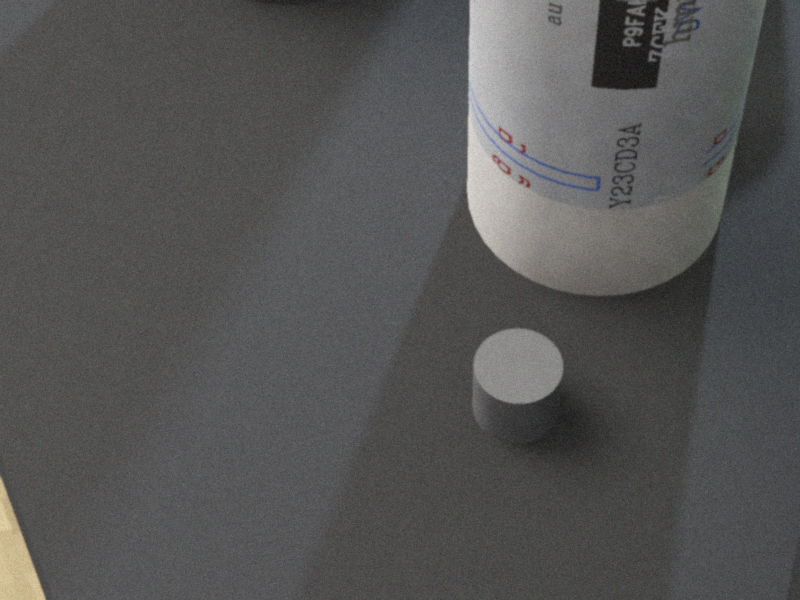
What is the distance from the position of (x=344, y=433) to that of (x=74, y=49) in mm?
170

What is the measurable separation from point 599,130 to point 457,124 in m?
0.10

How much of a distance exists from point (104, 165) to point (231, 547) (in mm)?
138

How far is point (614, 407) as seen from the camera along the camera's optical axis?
48.2cm

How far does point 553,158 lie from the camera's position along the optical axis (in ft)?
1.51

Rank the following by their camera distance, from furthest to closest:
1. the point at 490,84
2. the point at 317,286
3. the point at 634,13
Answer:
the point at 317,286 → the point at 490,84 → the point at 634,13

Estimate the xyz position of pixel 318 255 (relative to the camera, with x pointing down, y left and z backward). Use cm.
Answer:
(-1.3, 2.4, -51.4)

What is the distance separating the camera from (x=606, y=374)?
48.8cm

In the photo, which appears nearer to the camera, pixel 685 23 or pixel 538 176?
pixel 685 23

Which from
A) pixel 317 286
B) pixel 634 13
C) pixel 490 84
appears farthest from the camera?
pixel 317 286

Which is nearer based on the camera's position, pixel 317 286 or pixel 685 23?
pixel 685 23

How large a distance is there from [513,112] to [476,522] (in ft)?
0.35

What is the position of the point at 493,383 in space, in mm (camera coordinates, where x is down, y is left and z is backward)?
(22, -25, -463)

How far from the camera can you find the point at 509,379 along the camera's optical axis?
46.4 cm

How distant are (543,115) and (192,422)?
0.13m

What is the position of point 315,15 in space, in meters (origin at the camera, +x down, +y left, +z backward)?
(-0.092, 0.027, -0.570)

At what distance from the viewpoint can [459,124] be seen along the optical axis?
1.778 feet

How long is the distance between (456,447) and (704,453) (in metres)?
0.07

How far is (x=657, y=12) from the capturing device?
1.346 ft

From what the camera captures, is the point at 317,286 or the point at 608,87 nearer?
the point at 608,87

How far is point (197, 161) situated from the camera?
536mm

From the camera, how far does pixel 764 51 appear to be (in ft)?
1.83

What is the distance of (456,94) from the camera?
0.55 meters
